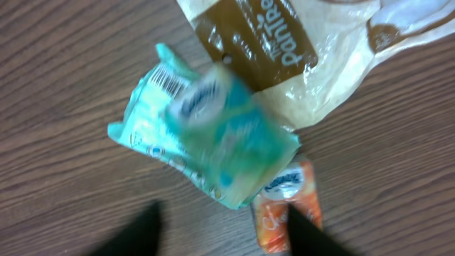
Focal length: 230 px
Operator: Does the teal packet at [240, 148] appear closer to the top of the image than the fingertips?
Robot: yes
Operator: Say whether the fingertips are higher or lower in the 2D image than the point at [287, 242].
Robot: higher
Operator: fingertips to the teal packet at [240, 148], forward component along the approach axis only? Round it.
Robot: 4 centimetres
